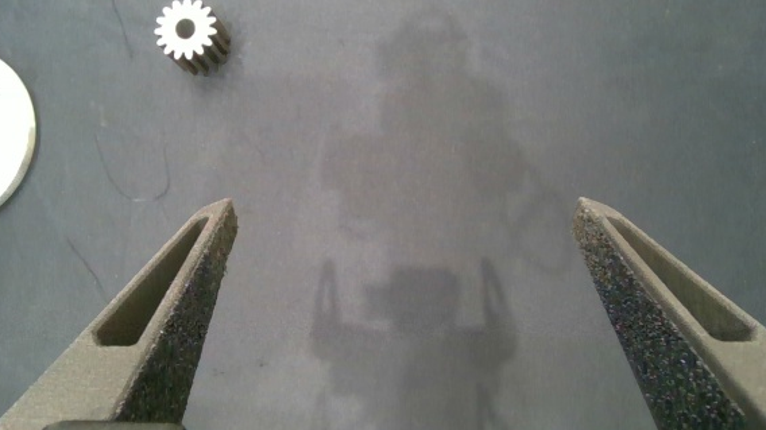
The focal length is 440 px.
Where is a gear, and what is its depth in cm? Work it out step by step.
Position in the image: (193, 42)
Opposite edges: (169, 56), (215, 16)
Apparent size = √((215 − 169)² + (56 − 16)²) = 61 px
True size ≈ 4.0 cm
Distance = focal length × true size ÷ apparent size = 440 × 4.0 ÷ 61 = 28.9 cm
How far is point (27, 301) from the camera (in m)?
0.307
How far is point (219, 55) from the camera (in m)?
0.300
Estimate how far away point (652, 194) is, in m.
0.278
